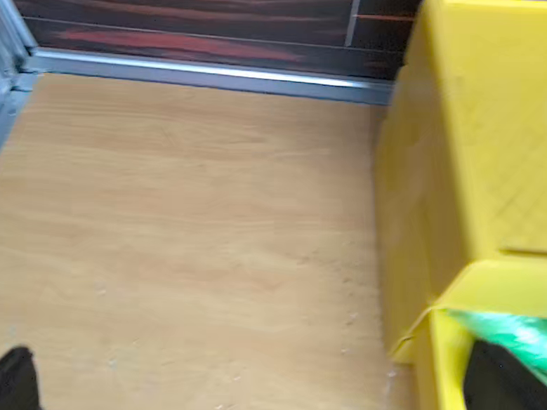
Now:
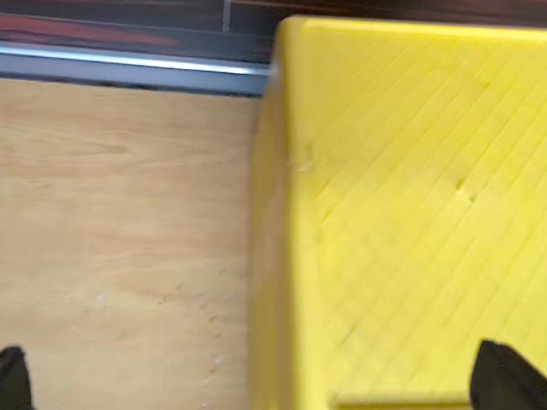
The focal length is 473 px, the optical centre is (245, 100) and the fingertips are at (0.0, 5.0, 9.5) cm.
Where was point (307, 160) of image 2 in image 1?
[458, 89]
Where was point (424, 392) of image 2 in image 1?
out of view
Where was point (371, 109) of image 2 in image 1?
[506, 58]
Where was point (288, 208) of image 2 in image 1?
[445, 121]
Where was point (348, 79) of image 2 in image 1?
[485, 38]
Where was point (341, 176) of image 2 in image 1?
[487, 102]
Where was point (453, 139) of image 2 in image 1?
out of view
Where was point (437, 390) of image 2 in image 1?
out of view
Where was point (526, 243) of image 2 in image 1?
out of view
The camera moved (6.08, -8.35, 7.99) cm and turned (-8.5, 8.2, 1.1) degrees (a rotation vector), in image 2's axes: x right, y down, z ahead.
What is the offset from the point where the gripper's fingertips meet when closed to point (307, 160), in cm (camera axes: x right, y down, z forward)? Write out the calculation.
Same point in image 1: (458, 89)
Lens distortion: small
With the camera's turn undone = (458, 89) rotated by (8.5, -8.2, -1.1) degrees = (382, 17)
Parallax in y = 17 - 160 = -143 px
Pixels from centre = 17 - 100 = -83 px
Depth = (focal length × move down - pixels from centre × move ahead) / parallax = (473 × (-8.35) - (-83) × 7.99) / (-143) = (-3949.55 - (-663.17)) / (-143) = -3286.38 / (-143) = 23.0 cm
Right of the camera ≈ 3.0 cm
Down from the camera ≈ 2.7 cm
Offset = (right, down, depth) - fingertips = (3.0, 2.7, 23.0) - (0.0, 5.0, 9.5) = (3.0, -2.3, 13.5) cm
Between the fingers? no
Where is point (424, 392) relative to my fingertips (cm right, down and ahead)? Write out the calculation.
Same point in image 1: out of view, so can't triangulate
Estimated depth ≈ 19.8 cm
Right of the camera ≈ 7.5 cm
Down from the camera ≈ 11.4 cm
Offset = (right, down, depth) - fingertips = (7.5, 11.4, 19.8) - (0.0, 5.0, 9.5) = (7.5, 6.4, 10.3) cm
Between the fingers? no
